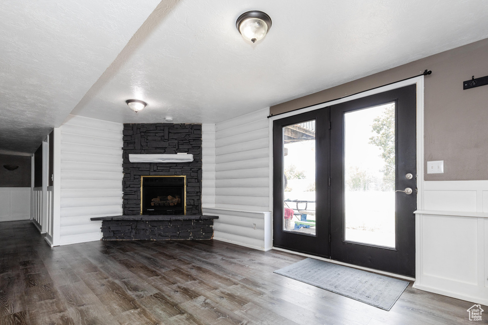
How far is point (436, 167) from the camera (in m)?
2.695
